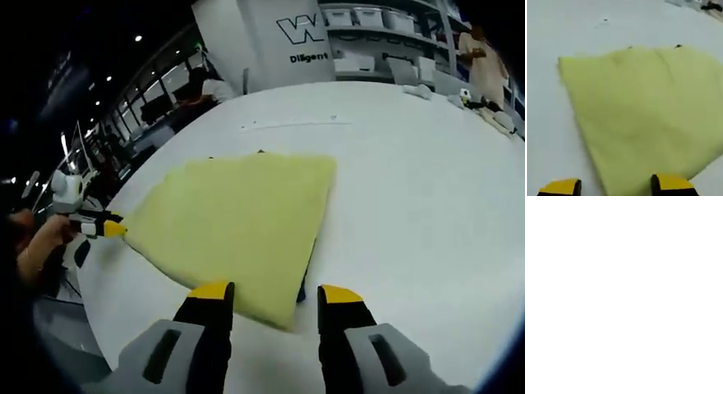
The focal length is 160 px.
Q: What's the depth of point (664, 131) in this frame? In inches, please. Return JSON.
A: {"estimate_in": 6.0}
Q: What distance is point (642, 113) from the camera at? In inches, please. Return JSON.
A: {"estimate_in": 6.7}
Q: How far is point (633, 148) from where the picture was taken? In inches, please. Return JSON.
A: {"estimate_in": 5.6}
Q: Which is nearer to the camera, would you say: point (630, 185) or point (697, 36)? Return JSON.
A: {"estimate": "point (630, 185)"}
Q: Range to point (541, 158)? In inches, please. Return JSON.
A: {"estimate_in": 4.9}
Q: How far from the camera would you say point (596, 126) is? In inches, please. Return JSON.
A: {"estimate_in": 6.1}
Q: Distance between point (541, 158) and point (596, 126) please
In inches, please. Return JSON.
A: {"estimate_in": 2.5}
